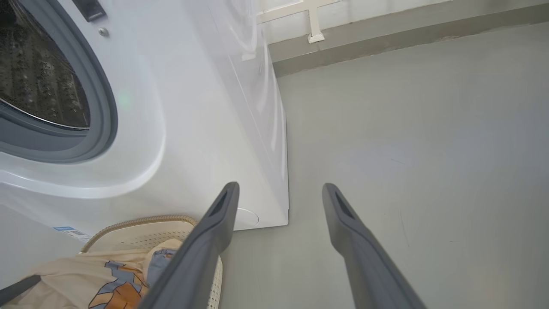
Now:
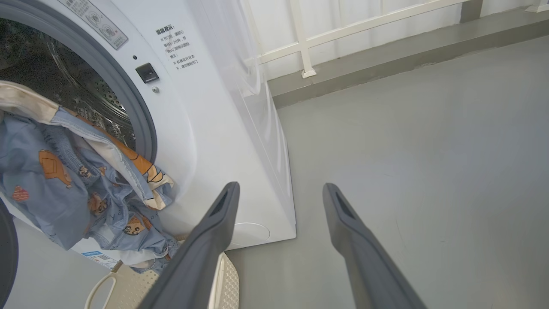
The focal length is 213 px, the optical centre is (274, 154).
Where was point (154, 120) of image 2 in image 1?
[108, 78]
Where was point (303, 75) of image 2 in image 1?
[310, 40]
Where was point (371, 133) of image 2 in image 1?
[381, 112]
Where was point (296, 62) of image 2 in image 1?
[303, 24]
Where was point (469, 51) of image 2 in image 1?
[497, 26]
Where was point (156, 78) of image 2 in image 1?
[102, 14]
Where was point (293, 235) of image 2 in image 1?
[285, 222]
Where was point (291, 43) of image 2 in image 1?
[298, 1]
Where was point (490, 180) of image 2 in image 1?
[511, 175]
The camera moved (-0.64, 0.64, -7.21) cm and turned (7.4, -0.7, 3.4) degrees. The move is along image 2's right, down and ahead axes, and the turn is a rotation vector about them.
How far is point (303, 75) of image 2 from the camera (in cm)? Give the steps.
Match in image 1: (310, 40)
Lens distortion: small
With the camera's turn undone = (310, 40) rotated by (-7.4, 0.7, -3.4) degrees = (305, 71)
Disparity in y = 71 - 75 = -4 px, too small to triangulate
Depth by eye ≈ 105.0 cm
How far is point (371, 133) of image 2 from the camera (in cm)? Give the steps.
Match in image 1: (381, 112)
Lens distortion: small
With the camera's turn undone = (381, 112) rotated by (-7.4, 0.7, -3.4) degrees = (380, 134)
Disparity in x = 380 - 371 = 9 px, too small to triangulate
Depth by eye ≈ 70.4 cm
